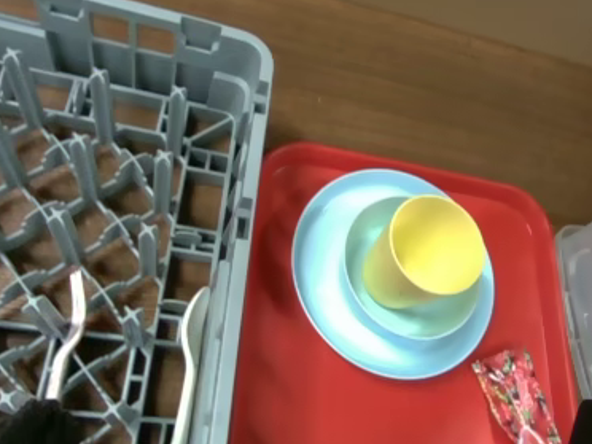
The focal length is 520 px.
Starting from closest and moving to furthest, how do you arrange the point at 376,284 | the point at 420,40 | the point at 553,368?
the point at 376,284 < the point at 553,368 < the point at 420,40

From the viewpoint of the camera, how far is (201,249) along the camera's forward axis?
41.1cm

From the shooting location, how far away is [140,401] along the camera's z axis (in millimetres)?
347

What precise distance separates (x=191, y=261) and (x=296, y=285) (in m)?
0.083

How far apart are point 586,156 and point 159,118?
0.469m

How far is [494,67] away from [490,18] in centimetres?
5.5

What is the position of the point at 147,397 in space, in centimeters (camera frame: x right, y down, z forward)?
(-10.2, 12.1, 35.6)

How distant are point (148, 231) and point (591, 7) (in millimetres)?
539

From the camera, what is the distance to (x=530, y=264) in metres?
0.495

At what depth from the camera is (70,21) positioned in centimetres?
39.1

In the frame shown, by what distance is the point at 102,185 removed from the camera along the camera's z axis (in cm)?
41.2

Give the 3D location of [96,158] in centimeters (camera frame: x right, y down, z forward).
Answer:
(-15.8, -5.0, 42.2)

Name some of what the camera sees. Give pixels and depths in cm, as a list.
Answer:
- white fork [58,373]: 33.9 cm

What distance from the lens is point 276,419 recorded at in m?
0.379

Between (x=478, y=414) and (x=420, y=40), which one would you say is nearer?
(x=478, y=414)

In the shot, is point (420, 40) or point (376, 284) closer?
point (376, 284)

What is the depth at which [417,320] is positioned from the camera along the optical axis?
1.354ft

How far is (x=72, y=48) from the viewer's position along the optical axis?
1.376 ft
